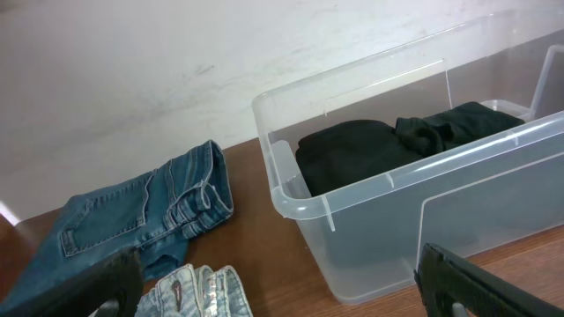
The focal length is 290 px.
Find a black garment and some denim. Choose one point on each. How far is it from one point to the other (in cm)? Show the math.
Black garment: at (359, 149), depth ≈ 37.3 cm
Denim: at (145, 214), depth ≈ 40.7 cm
Difference in the image plane ≈ 30.9 cm
Depth difference = 40.7 - 37.3 = 3.4 cm
Straight-line distance = √(difference in the image plane² + depth difference²) = √(30.9² + 3.4²) = 31.1 cm
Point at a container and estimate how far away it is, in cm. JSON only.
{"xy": [474, 197], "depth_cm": 20.8}
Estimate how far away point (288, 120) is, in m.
0.419
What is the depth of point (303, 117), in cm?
42.4
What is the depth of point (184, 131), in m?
0.611
